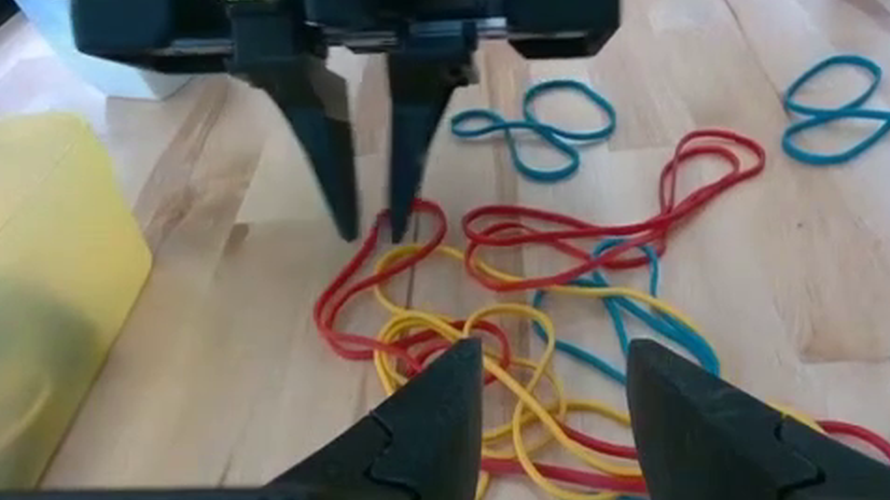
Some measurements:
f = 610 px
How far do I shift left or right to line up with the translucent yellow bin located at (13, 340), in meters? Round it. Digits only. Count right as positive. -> -0.16
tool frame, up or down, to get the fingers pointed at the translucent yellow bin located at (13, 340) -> down
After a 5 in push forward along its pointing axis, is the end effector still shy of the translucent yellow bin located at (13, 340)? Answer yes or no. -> no
